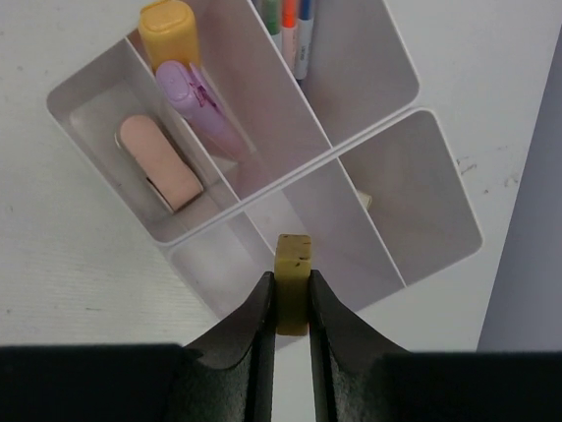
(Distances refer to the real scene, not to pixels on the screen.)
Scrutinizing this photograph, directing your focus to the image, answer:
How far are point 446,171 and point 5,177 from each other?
25.9 centimetres

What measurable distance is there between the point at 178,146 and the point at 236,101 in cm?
5.0

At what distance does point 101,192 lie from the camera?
261 millimetres

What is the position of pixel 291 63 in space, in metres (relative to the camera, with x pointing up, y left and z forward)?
(0.086, -0.006, 0.229)

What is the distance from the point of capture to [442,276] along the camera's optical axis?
0.393 m

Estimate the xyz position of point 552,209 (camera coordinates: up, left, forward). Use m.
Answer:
(0.002, -0.304, 0.417)

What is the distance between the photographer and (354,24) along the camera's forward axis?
7.59 inches

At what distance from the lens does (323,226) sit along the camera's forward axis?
275mm

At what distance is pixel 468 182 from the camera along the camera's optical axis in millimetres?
389

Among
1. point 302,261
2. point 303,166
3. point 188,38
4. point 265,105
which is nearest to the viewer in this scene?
point 302,261

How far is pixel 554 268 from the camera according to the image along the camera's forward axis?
1.327ft

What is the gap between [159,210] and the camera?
0.271 metres

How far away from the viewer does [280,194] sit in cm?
30.6

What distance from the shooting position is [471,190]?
39.3cm

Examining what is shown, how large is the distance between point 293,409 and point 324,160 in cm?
25.4

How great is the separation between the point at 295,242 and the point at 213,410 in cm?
10.1

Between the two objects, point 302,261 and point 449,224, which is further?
point 449,224

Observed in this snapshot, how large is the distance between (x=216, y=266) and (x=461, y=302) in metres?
0.277

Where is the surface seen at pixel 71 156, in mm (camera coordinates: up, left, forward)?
(35, 134, 252)

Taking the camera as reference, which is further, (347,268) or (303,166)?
(347,268)

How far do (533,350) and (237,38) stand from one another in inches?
7.81

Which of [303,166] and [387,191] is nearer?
[303,166]

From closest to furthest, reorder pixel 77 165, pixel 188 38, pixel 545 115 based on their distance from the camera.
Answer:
pixel 188 38 → pixel 77 165 → pixel 545 115
